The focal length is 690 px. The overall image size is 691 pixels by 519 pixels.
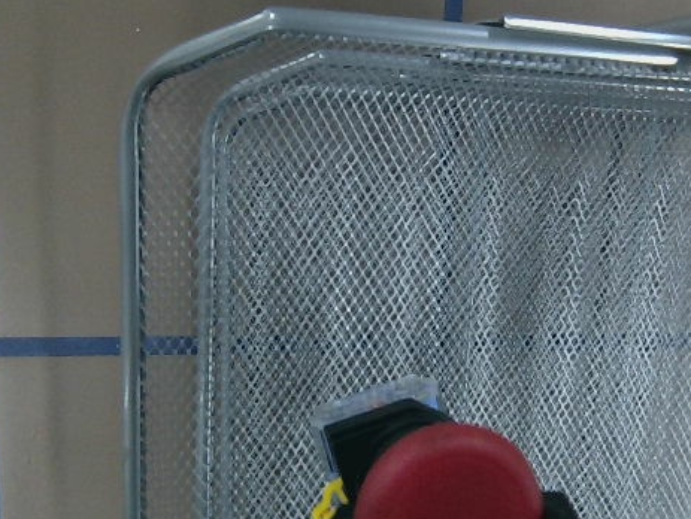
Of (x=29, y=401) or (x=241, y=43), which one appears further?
(x=29, y=401)

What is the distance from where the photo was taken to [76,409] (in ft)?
1.207

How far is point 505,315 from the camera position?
366mm

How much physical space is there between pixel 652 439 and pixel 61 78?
35.0 centimetres

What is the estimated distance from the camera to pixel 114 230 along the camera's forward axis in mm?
357

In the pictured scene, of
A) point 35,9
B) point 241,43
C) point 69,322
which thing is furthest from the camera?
point 69,322

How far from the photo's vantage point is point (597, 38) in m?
0.184

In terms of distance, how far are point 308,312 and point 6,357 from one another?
0.152m

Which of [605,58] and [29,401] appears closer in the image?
[605,58]

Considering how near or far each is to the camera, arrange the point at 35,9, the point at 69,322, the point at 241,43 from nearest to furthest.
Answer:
the point at 241,43 → the point at 35,9 → the point at 69,322

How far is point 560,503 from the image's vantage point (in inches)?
5.69

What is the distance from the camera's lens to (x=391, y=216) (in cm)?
35.4

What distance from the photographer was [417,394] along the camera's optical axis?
224 mm

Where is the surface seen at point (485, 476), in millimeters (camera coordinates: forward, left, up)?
(136, -28, -43)

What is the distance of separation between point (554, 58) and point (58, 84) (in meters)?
0.247

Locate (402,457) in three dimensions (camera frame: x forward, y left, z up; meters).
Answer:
(0.137, -0.011, -0.040)

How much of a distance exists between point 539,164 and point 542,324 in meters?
0.085

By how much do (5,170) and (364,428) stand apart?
24.5cm

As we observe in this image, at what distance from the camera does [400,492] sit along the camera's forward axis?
0.134 m

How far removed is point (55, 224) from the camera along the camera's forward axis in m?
0.352

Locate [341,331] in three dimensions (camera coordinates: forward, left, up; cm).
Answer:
(36.0, 0.2, -3.8)

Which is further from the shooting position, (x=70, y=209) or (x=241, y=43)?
(x=70, y=209)

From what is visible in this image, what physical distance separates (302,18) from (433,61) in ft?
0.151
